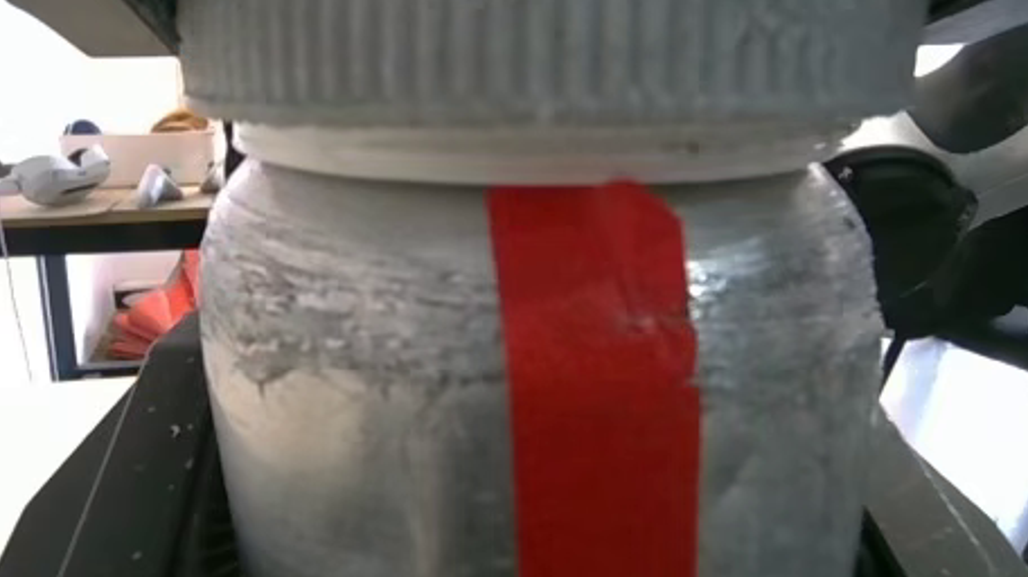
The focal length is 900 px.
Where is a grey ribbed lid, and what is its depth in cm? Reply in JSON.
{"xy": [562, 12], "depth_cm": 5.3}
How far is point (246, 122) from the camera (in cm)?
6.2
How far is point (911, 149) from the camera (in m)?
0.249
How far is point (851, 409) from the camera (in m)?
0.060
